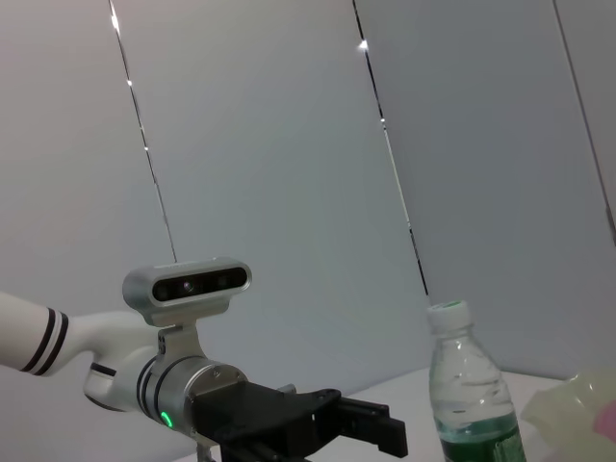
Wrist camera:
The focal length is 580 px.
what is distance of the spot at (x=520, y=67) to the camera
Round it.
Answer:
Approximately 72 cm.
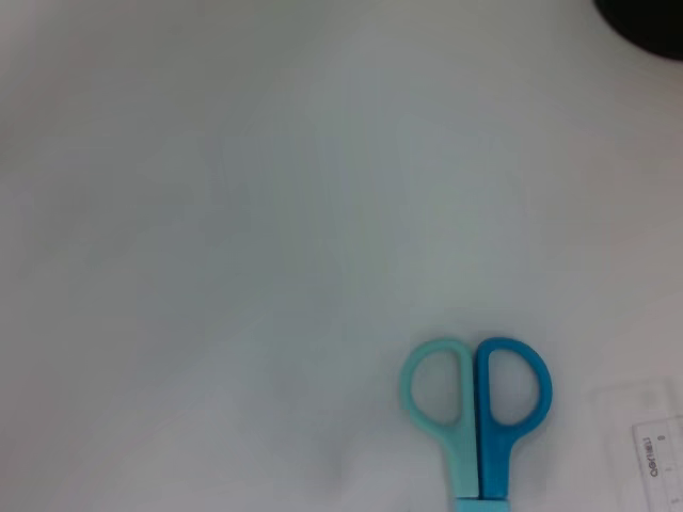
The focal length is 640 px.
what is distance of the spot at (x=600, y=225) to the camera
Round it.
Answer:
Approximately 24 cm.
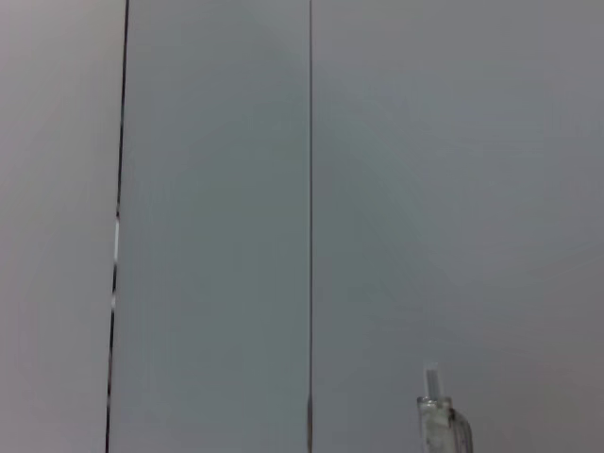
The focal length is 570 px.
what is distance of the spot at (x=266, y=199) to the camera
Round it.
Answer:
Approximately 58 cm.
